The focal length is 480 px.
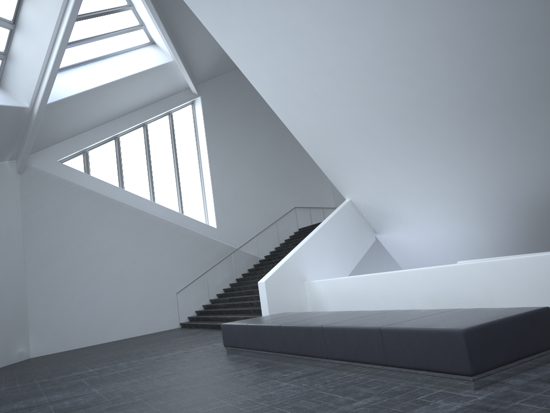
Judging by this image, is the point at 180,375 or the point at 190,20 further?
the point at 190,20

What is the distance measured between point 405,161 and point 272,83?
4.20m

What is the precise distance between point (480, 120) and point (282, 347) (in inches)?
242

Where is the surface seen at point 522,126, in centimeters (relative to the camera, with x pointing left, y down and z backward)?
(-479, -155, -921)

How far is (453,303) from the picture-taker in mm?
9196

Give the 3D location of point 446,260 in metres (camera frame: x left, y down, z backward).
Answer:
(-6.07, 1.90, -16.89)

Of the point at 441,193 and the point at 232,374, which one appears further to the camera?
the point at 441,193

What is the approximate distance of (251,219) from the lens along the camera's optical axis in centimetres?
2156

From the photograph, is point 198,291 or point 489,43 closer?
point 489,43

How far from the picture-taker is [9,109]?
41.2 ft

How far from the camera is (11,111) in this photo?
1270 cm

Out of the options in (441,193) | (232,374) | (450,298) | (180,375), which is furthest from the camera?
(441,193)

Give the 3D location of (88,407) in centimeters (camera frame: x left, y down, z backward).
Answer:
(241, 259, -614)

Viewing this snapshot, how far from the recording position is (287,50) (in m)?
11.5

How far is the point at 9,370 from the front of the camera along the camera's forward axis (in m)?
11.5

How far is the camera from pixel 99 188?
16.6 meters

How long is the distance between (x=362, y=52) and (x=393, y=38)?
94 cm

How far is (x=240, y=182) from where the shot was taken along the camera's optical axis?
21541 millimetres

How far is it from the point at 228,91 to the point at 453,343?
63.0 ft

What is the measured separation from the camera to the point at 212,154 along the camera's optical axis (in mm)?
20704

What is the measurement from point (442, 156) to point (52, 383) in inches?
381

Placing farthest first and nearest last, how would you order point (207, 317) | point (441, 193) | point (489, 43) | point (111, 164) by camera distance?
1. point (111, 164)
2. point (207, 317)
3. point (441, 193)
4. point (489, 43)

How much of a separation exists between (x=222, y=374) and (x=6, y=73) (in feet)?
35.5
